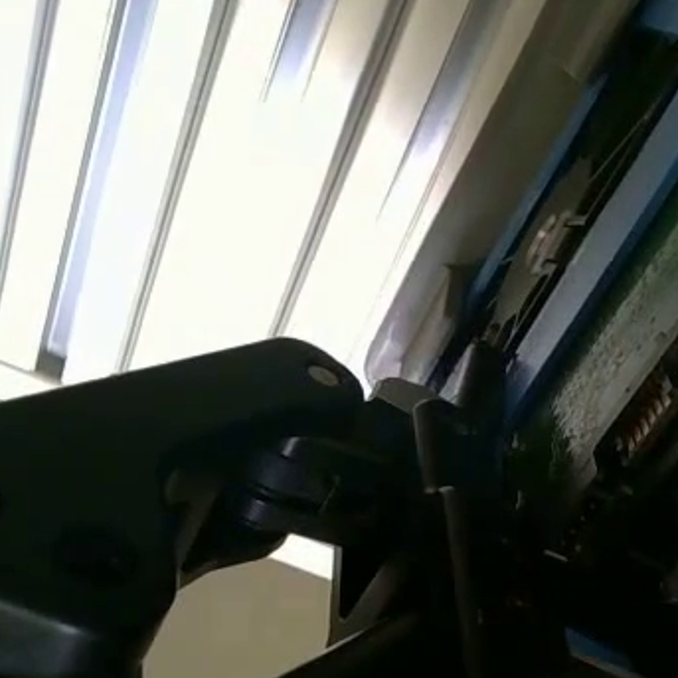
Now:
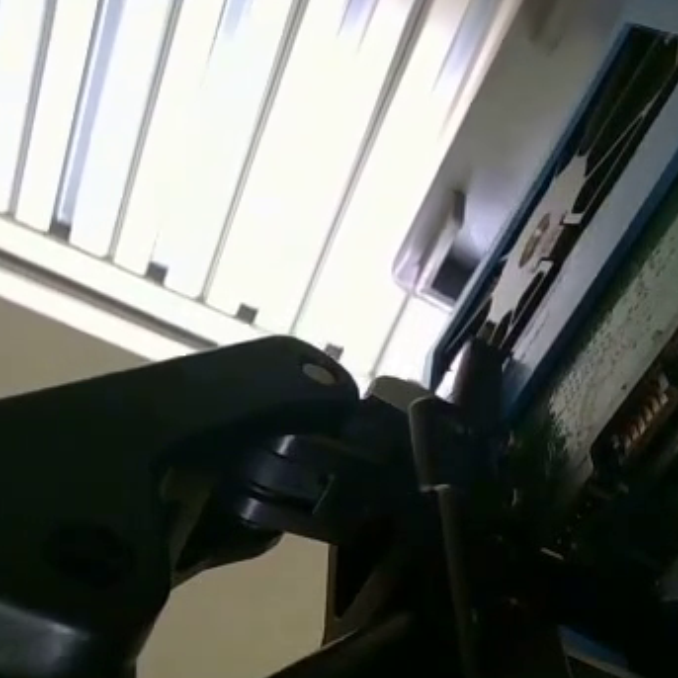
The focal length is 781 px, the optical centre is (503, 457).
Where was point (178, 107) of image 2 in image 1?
[63, 152]
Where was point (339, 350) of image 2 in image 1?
hidden
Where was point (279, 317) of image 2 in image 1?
hidden
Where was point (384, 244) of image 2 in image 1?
[353, 331]
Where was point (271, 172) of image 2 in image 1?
[197, 239]
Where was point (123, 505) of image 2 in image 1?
on the gripper
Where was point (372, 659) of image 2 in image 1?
on the gripper
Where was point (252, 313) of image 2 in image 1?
hidden
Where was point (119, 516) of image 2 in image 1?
on the gripper
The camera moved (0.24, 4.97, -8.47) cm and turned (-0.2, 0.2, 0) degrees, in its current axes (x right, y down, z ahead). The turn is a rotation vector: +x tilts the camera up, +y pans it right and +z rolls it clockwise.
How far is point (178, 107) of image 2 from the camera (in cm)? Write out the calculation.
In image 1: (63, 152)
Lens distortion: small
Corrected for the turn = (63, 152) rotated by (0.2, -0.2, 0) degrees = (59, 148)
Disparity in x = 59 − 178 = -119 px
Pixels from centre = 59 − 503 = -444 px
Depth = (focal length × move right − pixels from centre × move ahead) ÷ disparity = (781 × 0.24 − (-444) × (-8.47)) ÷ (-119) = (187.44 − 3760.68) ÷ (-119) = -3573.24 ÷ (-119) = 30.0 cm
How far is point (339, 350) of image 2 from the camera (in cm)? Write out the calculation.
In image 1: hidden, so can't triangulate
Depth ≈ 34.8 cm
